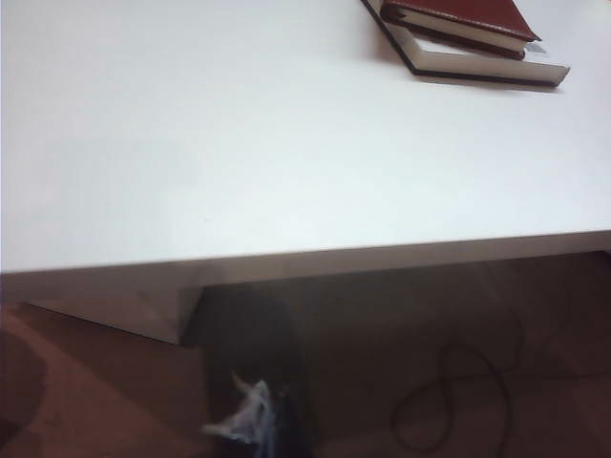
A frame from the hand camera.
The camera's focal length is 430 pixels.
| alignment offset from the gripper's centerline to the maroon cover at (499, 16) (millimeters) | right 184 / up 56 |
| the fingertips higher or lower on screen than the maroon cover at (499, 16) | lower |
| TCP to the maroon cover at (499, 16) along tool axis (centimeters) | 40.4 |
